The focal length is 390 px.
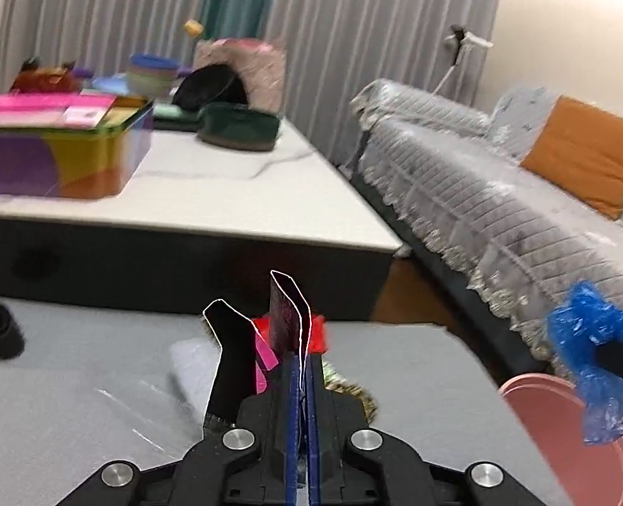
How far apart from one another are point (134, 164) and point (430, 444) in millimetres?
439

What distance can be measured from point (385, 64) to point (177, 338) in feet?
7.273

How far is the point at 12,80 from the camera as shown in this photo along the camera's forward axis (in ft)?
5.073

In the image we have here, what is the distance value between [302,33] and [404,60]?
2.108 feet

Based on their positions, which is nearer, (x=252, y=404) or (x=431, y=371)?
(x=252, y=404)

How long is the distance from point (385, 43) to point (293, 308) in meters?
2.324

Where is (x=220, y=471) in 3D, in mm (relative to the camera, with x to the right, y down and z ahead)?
(-18, 43, 66)

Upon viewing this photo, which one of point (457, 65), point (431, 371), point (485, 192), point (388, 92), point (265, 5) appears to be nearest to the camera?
point (431, 371)

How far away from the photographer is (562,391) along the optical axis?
1.514ft

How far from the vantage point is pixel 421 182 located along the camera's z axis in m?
1.295

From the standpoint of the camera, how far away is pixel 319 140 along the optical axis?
7.435ft

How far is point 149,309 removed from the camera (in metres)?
0.366

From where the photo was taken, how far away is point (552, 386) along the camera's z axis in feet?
1.529

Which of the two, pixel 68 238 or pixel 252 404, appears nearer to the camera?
pixel 252 404

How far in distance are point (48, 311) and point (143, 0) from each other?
6.554ft

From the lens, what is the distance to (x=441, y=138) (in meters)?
1.508

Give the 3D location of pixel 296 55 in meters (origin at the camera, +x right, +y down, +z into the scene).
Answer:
(-0.080, -1.115, 1.982)

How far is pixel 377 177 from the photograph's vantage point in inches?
64.15

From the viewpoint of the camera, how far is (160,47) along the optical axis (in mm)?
1758

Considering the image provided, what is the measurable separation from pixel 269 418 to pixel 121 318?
12.51 inches

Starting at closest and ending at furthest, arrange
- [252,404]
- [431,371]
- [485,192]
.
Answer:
1. [252,404]
2. [431,371]
3. [485,192]

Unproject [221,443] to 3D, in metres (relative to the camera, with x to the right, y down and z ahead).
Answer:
(-0.019, 0.041, 0.075)

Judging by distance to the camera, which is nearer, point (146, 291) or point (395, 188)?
point (146, 291)
